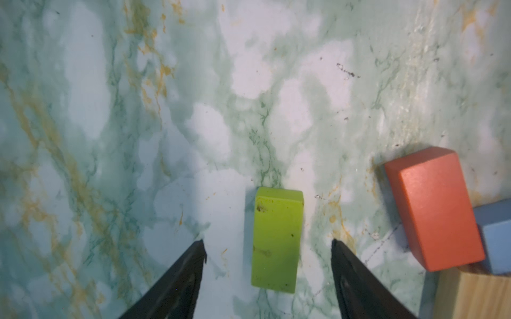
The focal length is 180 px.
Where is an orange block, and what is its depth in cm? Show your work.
Location: (426, 180)
Opposite edges: (418, 151), (454, 266)
Apparent span = √((454 − 418)² + (266 − 151)²) = 121 px
Physical span ≈ 6.3 cm
Distance = focal length × physical span ÷ apparent span = 180 × 6.3 ÷ 121 = 9.4 cm
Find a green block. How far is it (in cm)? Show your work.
Location: (279, 204)
Opposite edges: (271, 289), (280, 189)
Apparent span = √((280 − 271)² + (289 − 189)²) = 100 px
Physical span ≈ 6.1 cm
Distance = focal length × physical span ÷ apparent span = 180 × 6.1 ÷ 100 = 11.0 cm
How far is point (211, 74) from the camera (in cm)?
11.2
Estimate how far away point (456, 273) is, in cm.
10.5
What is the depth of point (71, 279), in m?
0.159
